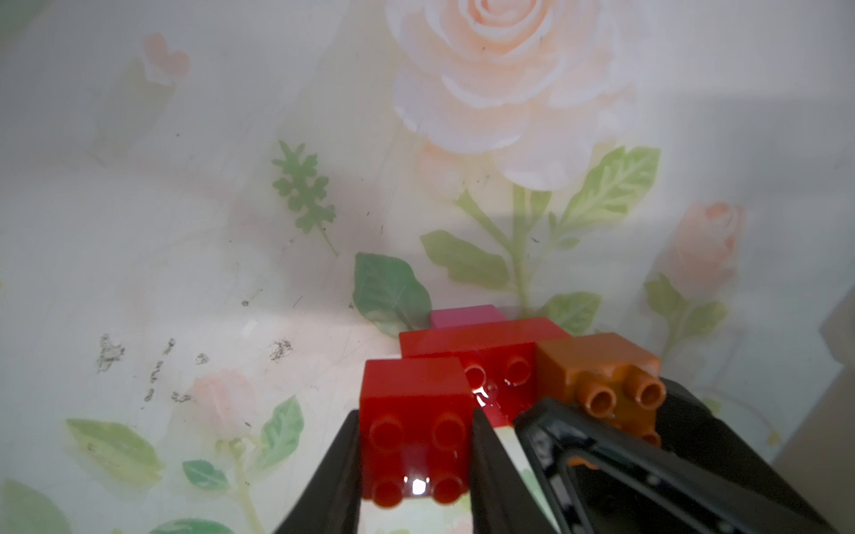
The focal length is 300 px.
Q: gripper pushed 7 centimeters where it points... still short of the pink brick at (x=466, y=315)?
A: no
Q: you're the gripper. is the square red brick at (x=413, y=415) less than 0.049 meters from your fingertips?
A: yes
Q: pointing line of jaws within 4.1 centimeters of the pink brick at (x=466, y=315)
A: yes
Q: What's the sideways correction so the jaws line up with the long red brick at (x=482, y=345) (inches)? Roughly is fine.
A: 1 right
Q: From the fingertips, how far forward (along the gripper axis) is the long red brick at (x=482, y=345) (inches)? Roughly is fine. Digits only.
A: 1
